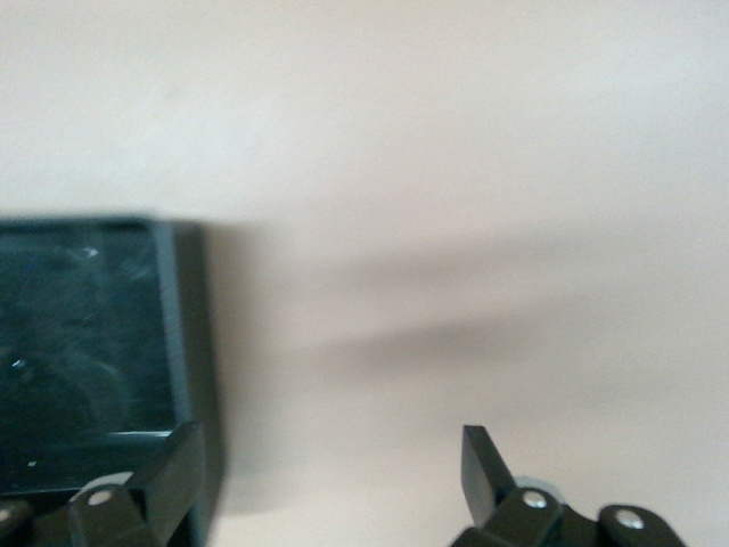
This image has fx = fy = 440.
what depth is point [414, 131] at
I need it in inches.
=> 13.0
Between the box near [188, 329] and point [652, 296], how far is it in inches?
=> 14.1
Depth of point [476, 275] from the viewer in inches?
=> 13.8
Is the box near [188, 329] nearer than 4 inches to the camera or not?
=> no
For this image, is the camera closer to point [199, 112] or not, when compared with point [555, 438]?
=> yes
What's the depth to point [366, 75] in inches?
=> 12.7
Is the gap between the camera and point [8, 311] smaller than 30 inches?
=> yes
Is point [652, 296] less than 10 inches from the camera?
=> no
